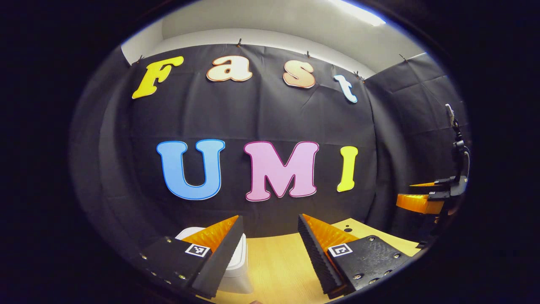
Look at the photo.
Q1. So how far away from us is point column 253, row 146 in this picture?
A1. about 60.0 cm

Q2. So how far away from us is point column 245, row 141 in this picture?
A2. about 60.2 cm

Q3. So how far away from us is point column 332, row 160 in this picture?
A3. about 68.8 cm

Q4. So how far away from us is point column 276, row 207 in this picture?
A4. about 65.6 cm

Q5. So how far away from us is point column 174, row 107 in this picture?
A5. about 49.8 cm

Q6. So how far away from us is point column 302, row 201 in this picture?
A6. about 68.1 cm

